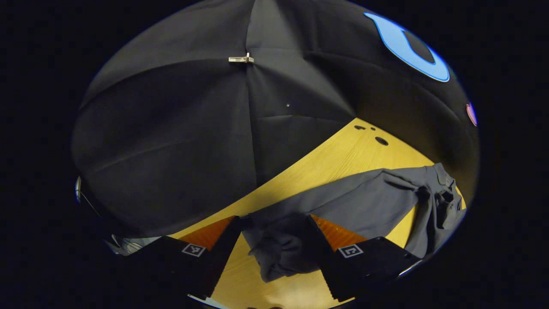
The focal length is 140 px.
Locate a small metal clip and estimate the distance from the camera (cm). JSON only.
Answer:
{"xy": [241, 59], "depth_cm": 37.4}

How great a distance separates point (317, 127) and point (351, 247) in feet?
1.900

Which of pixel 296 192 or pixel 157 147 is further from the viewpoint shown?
pixel 157 147

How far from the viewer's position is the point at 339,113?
0.521 meters

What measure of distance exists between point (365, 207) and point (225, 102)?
0.528m

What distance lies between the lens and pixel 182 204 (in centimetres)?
50.2

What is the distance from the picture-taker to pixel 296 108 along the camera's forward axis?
0.540 metres

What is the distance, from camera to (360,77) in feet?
1.129

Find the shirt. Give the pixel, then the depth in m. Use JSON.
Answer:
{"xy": [364, 201], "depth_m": 0.169}

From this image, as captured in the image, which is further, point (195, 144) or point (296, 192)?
point (195, 144)

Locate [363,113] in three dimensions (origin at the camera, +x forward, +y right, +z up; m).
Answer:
(0.471, 0.381, 0.209)

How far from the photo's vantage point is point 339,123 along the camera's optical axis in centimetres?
55.5

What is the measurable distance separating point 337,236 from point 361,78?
54.2 centimetres

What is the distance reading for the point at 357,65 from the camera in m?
0.313

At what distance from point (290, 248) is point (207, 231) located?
0.091 meters

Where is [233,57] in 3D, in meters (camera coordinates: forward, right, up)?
(0.357, -0.147, 0.408)

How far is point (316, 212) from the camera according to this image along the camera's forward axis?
0.541ft

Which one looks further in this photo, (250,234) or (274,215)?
(274,215)

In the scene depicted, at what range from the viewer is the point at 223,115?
0.466 m
